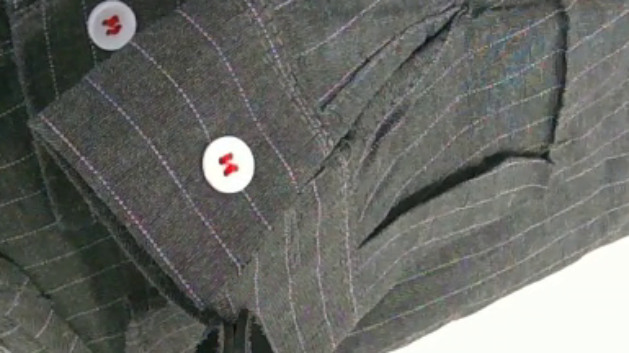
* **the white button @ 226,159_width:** 1.1cm
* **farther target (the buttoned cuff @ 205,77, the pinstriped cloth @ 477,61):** the pinstriped cloth
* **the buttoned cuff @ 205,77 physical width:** 4.8cm
